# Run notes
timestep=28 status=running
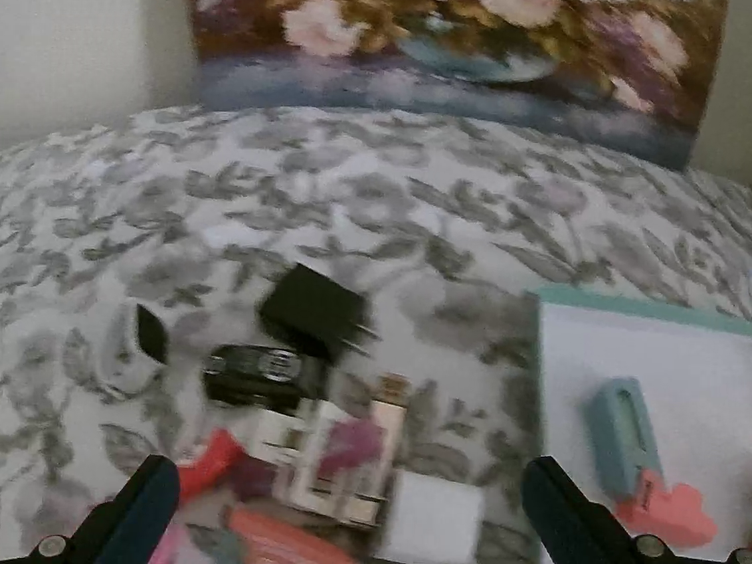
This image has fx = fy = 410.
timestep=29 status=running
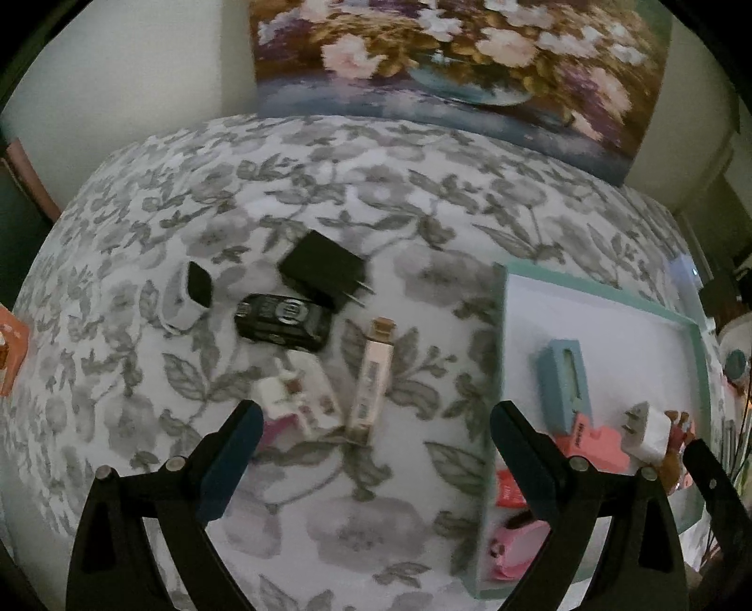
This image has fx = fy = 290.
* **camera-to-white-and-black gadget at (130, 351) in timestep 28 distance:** 8 inches.
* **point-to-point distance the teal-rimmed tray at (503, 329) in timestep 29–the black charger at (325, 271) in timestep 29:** 5 inches.
